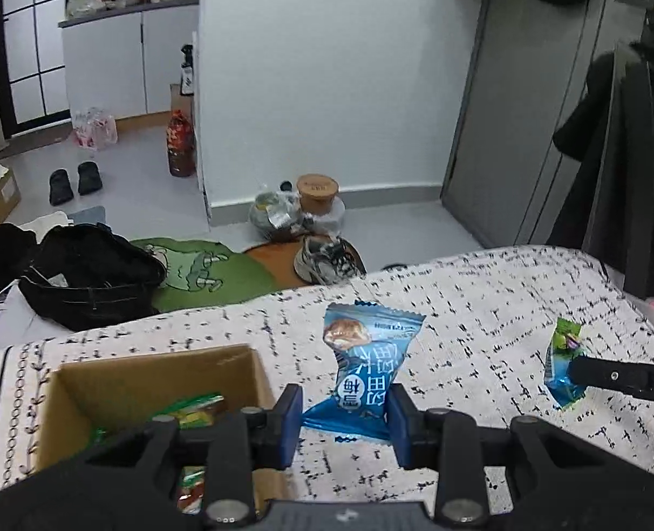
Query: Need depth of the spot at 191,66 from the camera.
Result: That's 129 cm.
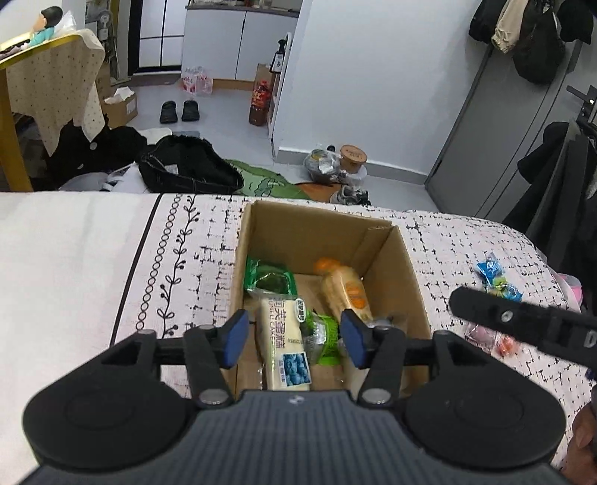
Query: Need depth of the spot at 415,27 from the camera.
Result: That's 86 cm.
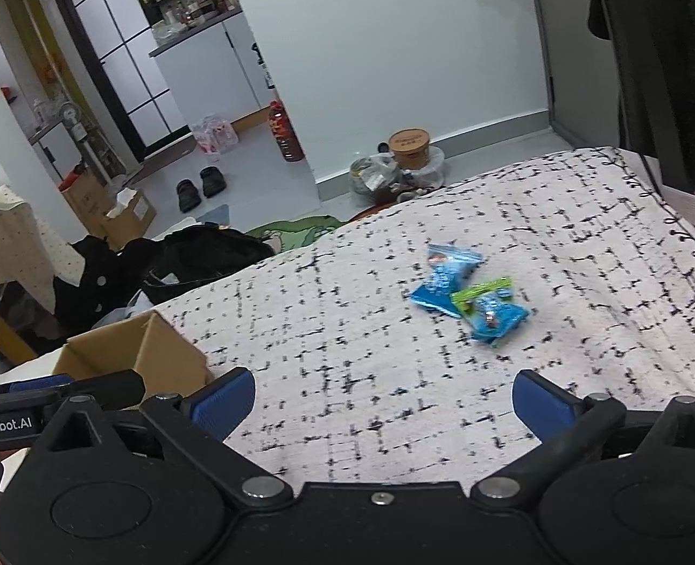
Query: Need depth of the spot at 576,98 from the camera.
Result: That's 107 cm.
